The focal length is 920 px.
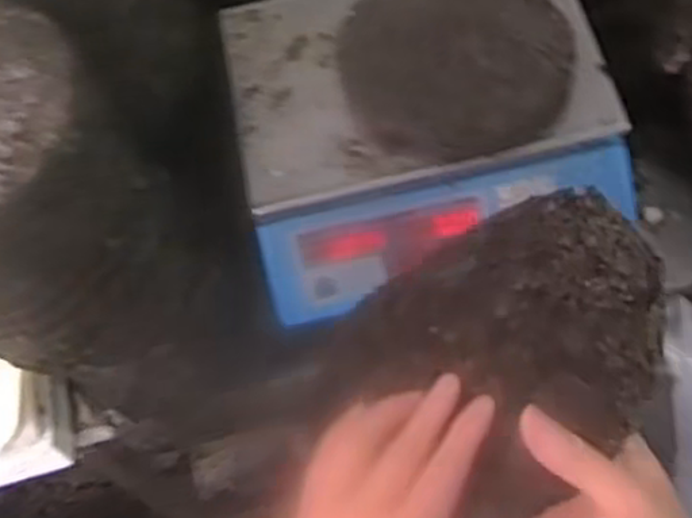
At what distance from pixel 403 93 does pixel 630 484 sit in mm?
456

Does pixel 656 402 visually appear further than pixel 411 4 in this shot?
No

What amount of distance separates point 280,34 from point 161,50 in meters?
0.112

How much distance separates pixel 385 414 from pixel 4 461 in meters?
0.518

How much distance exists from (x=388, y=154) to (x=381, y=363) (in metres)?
0.304

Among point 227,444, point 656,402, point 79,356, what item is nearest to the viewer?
point 656,402

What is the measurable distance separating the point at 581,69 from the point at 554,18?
0.054m

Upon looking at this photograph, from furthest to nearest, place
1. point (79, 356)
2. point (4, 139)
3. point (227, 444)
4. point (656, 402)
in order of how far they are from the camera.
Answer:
point (227, 444) > point (79, 356) > point (4, 139) > point (656, 402)

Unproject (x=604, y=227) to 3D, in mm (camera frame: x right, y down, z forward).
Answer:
(135, -17, 471)

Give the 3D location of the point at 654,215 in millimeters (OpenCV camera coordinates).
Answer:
(325, -46, 944)

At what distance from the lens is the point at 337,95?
2.660ft

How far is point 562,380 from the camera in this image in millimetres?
429

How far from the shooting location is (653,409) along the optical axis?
0.427 metres

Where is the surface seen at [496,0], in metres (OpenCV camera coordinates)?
(0.139, -0.237, 0.816)

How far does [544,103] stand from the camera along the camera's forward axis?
0.776 meters

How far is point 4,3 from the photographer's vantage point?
0.670m

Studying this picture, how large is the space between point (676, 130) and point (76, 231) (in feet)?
1.965

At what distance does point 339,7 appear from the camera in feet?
2.850

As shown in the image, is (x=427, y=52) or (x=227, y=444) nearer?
(x=427, y=52)

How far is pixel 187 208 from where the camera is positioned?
804 millimetres

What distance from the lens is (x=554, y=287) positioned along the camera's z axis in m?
0.468

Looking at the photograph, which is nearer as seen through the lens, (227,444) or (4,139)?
(4,139)

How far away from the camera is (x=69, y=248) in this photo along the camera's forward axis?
2.234ft
